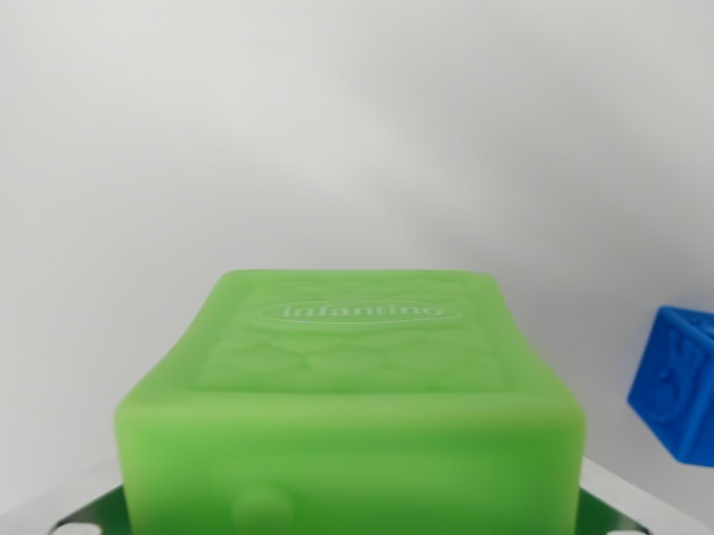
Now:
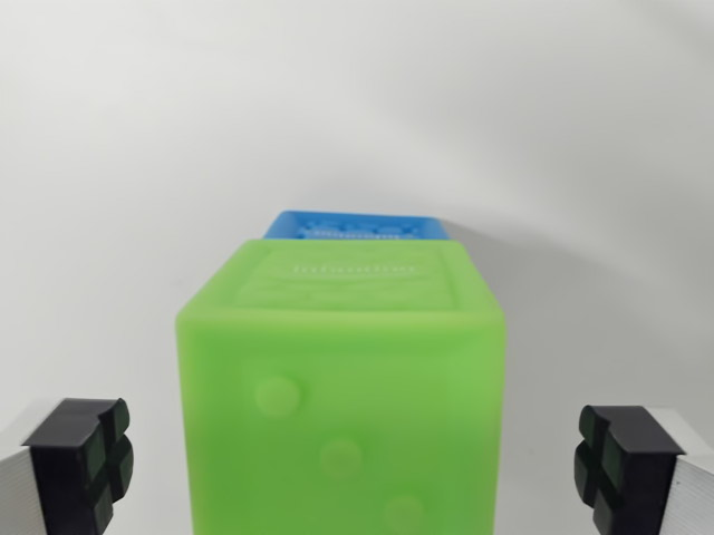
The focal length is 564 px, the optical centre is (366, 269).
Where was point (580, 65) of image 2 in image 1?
out of view
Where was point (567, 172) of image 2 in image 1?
out of view
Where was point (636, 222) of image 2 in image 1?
out of view
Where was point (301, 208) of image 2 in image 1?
[675, 304]
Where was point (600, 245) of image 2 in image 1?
out of view
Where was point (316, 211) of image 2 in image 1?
[685, 307]
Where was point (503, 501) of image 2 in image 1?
out of view
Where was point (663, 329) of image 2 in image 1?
out of view
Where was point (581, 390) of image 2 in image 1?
out of view
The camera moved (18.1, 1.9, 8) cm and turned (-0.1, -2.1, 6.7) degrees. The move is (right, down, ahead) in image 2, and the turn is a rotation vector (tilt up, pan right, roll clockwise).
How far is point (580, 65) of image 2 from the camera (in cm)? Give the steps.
Match in image 1: out of view, so can't triangulate
Depth ~ 17.6 cm
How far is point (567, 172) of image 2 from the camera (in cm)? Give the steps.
Match in image 1: out of view, so can't triangulate
Depth ~ 18.5 cm
